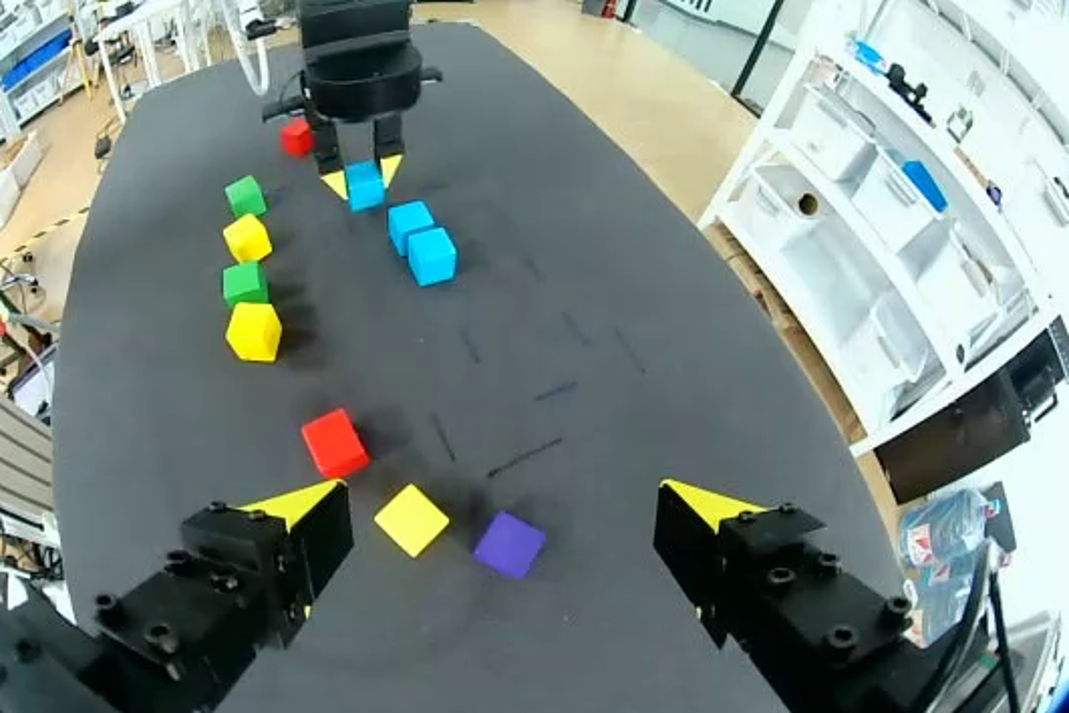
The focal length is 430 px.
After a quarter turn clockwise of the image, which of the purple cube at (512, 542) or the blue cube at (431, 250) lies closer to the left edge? the purple cube
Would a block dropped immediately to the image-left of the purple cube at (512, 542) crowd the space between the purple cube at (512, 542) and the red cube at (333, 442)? yes
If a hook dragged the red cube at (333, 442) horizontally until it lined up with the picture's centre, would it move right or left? right
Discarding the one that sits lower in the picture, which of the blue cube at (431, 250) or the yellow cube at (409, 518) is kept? the blue cube
